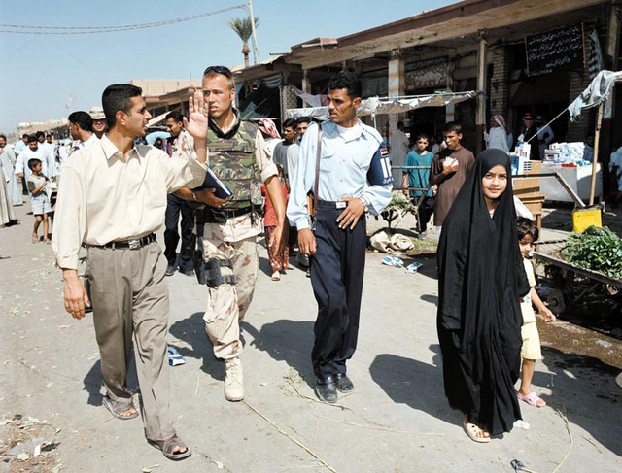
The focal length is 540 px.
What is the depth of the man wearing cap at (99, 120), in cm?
524.4
